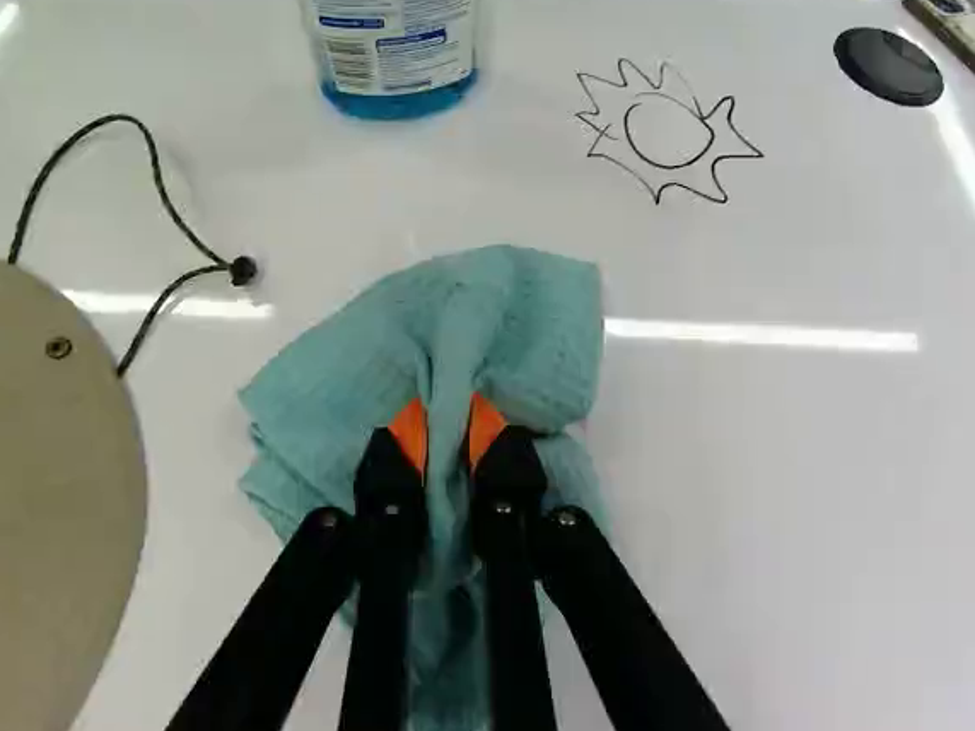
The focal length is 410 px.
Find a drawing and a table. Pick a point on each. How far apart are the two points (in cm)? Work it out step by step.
Drawing: at (670, 132), depth: about 28.7 cm
Table: at (788, 518), depth: about 20.1 cm
Gap across the image: about 23.8 cm
Depth gap = 28.7 - 20.1 = 8.6 cm
Total distance = sqrt(gap across the image^2 + depth gap^2) = sqrt(23.8^2 + 8.6^2) = 25.3 cm
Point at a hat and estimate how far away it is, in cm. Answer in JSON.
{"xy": [62, 501], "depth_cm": 19.8}
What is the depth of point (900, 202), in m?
0.266
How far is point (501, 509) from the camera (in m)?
0.120
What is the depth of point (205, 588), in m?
0.192
